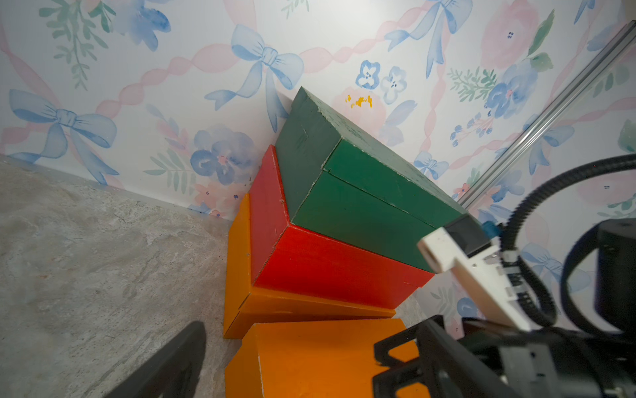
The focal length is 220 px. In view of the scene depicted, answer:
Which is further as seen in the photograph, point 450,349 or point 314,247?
point 314,247

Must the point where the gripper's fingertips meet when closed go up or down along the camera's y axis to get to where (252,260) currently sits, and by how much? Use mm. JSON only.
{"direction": "down", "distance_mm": 34}

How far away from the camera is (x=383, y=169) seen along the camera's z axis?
0.835 ft

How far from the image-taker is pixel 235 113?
47.3 centimetres

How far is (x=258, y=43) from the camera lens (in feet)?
1.39

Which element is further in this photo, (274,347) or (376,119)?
(376,119)

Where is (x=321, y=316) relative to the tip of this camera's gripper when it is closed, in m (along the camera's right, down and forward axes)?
(0.013, 0.142, 0.308)

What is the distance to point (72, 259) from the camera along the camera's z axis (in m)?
0.33

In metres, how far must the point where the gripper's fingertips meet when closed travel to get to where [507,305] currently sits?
0.16

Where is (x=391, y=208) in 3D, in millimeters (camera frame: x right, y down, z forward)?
(102, 7, 293)

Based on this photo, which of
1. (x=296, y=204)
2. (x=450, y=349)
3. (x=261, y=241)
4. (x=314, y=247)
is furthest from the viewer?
(x=261, y=241)

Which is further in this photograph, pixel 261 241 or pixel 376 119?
pixel 376 119

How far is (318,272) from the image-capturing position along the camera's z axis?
338 mm

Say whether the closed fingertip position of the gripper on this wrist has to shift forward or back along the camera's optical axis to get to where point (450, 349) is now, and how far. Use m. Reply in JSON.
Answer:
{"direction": "back", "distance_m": 0.020}

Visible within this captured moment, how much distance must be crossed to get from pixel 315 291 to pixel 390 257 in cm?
13.2

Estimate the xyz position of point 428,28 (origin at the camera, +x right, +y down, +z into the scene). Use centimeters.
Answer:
(25.2, -35.8, 48.9)

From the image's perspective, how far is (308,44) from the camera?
0.45m

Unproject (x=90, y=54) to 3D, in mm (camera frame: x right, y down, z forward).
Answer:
(-367, -230, 367)

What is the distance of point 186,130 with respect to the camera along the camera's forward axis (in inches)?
18.25

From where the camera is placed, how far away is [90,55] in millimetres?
368

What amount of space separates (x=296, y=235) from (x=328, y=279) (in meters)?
0.11

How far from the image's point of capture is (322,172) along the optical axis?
240 mm

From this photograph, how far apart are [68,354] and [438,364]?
1.298 ft

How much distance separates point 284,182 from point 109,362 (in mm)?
305

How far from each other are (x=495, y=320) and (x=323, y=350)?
0.727ft

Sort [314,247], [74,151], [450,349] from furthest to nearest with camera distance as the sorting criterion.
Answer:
[74,151] > [314,247] > [450,349]

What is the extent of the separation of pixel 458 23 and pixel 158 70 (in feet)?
2.07
